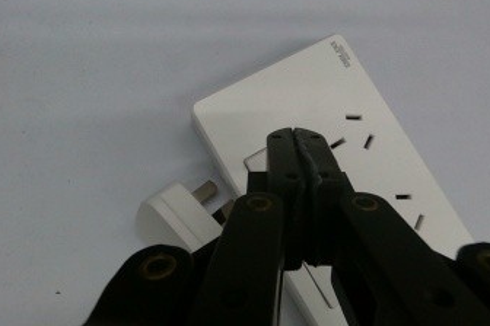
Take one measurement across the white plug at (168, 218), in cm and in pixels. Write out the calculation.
Real size ≈ 3.2 cm
Edge pixels: (138, 221), (211, 215)
Size in the image = √((211 - 138)² + (221 - 215)²) = 73 px
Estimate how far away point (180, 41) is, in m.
0.17
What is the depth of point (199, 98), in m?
0.17
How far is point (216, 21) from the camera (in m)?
0.18
